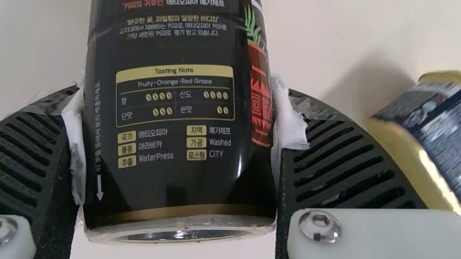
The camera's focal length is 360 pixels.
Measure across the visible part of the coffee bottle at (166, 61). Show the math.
True span ≈ 5.4 cm
Endpoints: (86, 61), (267, 61)
Span in pixels = 267 - 86 = 181 px
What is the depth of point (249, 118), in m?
0.096
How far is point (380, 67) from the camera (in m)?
0.232
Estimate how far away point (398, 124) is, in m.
0.194
